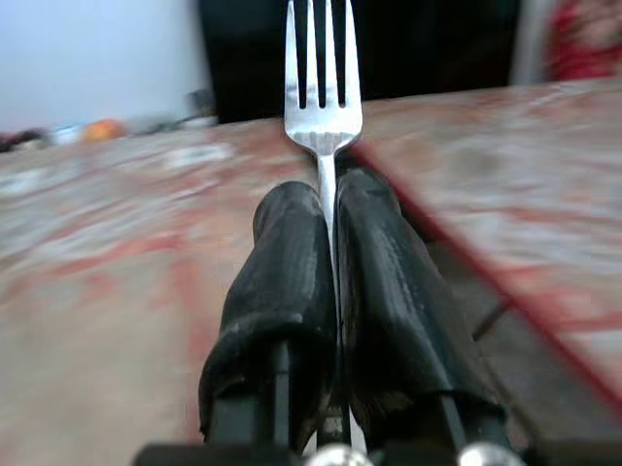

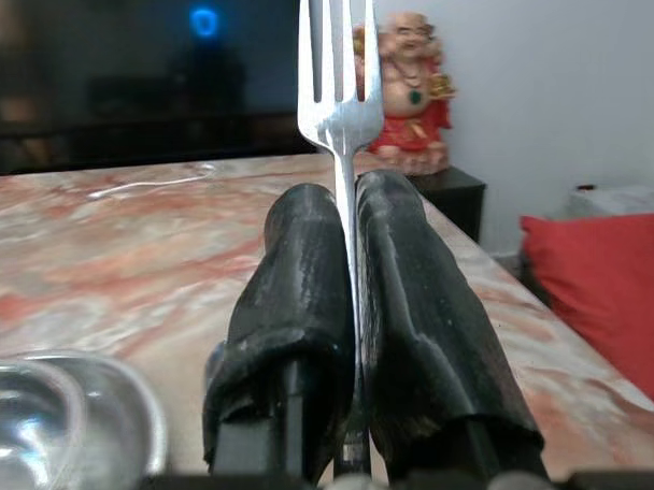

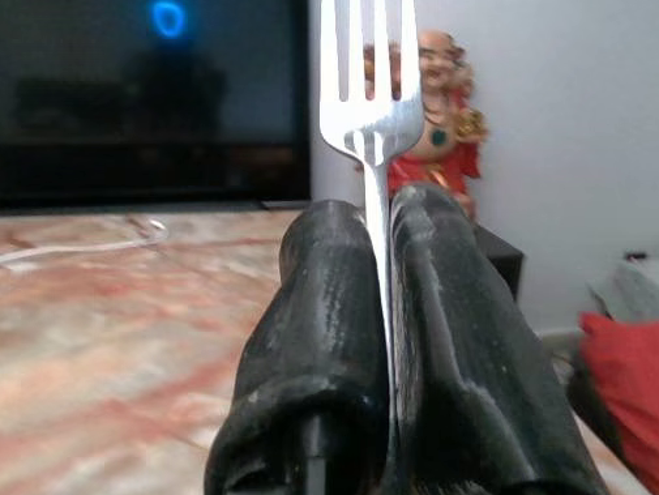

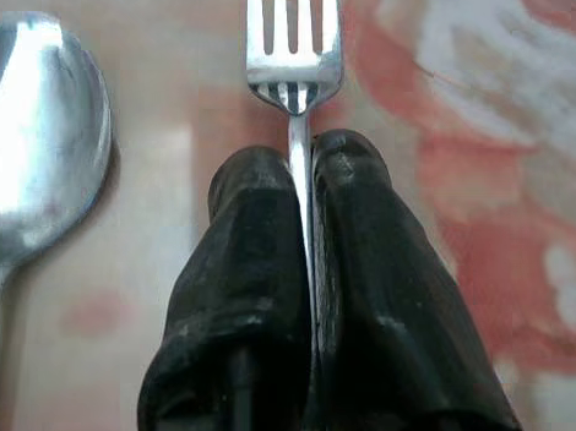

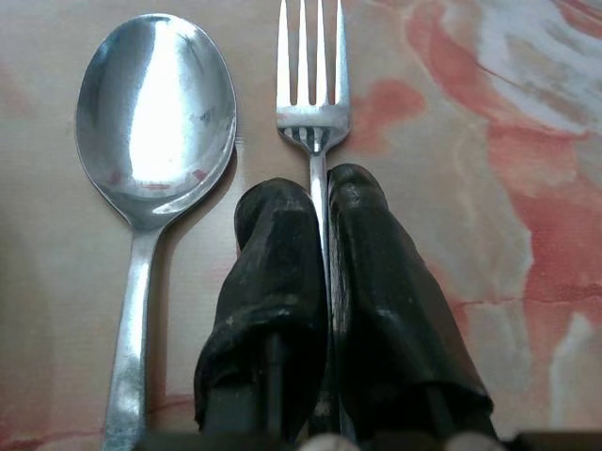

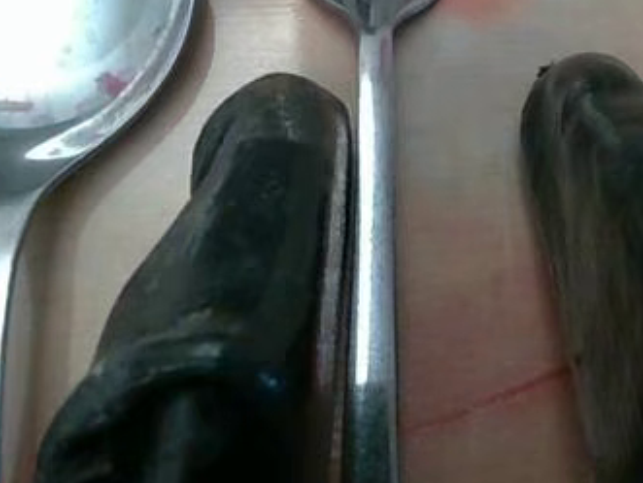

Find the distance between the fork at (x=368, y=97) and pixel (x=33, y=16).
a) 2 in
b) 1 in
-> a) 2 in
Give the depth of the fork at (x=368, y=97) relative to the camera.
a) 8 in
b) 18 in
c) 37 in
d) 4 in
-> d) 4 in
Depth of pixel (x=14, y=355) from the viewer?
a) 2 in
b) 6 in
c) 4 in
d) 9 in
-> c) 4 in
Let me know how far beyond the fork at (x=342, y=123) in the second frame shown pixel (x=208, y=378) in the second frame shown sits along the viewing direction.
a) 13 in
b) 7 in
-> b) 7 in
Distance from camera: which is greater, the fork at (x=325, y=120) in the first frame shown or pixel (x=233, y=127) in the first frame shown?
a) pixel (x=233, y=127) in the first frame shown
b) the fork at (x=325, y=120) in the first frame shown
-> a) pixel (x=233, y=127) in the first frame shown
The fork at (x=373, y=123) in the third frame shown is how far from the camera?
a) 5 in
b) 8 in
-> a) 5 in
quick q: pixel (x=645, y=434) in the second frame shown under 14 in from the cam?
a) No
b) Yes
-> b) Yes
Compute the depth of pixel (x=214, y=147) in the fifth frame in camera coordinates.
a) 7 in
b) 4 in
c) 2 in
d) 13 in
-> b) 4 in
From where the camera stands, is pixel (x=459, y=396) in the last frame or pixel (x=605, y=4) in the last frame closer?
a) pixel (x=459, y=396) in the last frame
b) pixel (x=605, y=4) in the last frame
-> a) pixel (x=459, y=396) in the last frame
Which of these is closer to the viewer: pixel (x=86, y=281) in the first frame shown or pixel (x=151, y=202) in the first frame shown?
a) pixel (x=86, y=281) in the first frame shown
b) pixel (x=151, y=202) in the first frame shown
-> a) pixel (x=86, y=281) in the first frame shown
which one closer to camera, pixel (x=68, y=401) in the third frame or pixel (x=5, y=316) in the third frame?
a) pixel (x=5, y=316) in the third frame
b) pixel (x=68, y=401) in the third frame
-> b) pixel (x=68, y=401) in the third frame
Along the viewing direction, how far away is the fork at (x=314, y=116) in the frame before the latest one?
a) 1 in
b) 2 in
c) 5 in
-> c) 5 in
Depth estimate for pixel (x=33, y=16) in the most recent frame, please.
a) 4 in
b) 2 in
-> a) 4 in
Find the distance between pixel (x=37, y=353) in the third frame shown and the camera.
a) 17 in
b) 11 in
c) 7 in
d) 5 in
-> a) 17 in
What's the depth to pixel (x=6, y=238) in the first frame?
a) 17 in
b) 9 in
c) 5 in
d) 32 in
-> a) 17 in
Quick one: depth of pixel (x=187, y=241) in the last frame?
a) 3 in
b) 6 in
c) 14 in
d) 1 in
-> a) 3 in
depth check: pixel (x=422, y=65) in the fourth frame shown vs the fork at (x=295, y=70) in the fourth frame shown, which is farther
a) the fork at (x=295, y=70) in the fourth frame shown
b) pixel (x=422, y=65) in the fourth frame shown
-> b) pixel (x=422, y=65) in the fourth frame shown
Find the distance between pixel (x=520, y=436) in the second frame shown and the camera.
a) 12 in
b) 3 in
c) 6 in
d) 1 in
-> b) 3 in
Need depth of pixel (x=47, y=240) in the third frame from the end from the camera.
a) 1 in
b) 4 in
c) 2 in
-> b) 4 in
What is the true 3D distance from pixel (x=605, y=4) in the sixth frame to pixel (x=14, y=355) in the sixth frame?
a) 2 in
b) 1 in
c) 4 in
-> c) 4 in
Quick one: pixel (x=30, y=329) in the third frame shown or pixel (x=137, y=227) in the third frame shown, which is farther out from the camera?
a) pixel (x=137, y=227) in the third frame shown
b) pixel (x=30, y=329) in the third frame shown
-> a) pixel (x=137, y=227) in the third frame shown
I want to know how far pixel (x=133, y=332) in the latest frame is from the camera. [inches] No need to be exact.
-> 3 in
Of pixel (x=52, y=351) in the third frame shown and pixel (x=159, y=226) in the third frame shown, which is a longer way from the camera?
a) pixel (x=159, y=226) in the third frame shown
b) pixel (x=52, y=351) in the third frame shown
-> a) pixel (x=159, y=226) in the third frame shown
